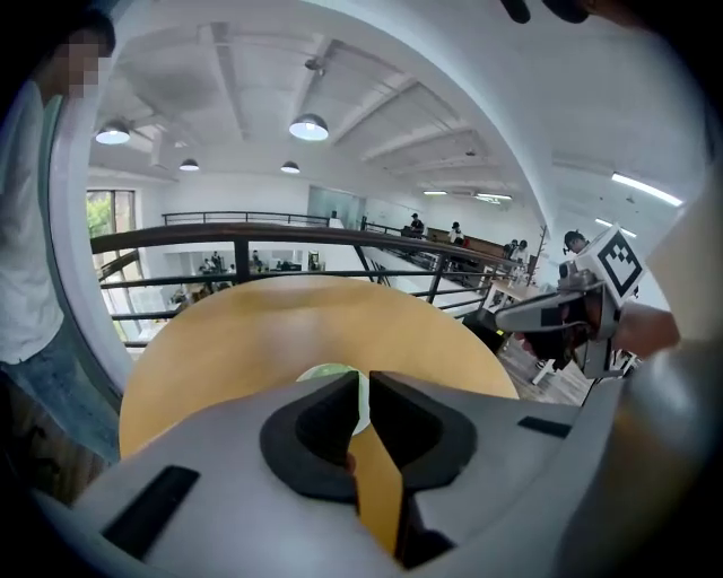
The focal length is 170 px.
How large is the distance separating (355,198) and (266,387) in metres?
7.787

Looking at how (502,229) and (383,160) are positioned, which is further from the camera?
(383,160)

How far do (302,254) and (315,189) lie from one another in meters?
2.693

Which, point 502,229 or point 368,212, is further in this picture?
point 368,212

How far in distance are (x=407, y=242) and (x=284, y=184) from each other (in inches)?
253.87

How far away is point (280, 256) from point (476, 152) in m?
6.546

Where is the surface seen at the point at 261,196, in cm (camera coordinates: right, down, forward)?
(-359.1, -327.1, 526.6)

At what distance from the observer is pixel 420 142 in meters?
3.922

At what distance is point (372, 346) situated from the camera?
1.446 ft

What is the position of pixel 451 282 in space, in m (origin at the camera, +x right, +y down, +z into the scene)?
(2.250, -0.094, 3.912)

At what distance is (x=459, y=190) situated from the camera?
5489mm

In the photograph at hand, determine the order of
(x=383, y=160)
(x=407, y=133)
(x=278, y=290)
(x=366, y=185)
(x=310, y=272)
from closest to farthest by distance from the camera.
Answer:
(x=278, y=290)
(x=310, y=272)
(x=407, y=133)
(x=383, y=160)
(x=366, y=185)

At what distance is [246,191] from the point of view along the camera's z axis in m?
4.907

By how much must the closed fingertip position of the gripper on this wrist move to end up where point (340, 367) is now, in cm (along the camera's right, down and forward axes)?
(-5.2, 12.7, 24.6)

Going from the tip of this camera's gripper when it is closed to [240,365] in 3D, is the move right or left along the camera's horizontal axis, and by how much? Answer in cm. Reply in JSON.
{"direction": "left", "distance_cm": 26.6}

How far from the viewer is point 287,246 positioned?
5760 mm

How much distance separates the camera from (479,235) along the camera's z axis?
5572 mm

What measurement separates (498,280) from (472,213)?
5.586 metres

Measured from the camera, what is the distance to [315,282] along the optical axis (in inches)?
30.36

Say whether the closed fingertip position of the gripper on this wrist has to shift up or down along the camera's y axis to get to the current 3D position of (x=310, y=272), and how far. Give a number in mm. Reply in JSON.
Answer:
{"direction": "up", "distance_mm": 128}

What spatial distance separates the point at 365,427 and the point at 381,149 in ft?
22.173

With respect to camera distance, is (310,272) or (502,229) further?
(502,229)

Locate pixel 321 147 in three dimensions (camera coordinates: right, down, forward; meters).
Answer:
(-1.409, -5.069, 5.077)

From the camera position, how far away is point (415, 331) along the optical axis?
534 millimetres

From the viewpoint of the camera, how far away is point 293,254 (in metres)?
6.130

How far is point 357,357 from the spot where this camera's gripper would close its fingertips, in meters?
0.310

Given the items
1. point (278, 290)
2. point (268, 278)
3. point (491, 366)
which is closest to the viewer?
point (491, 366)
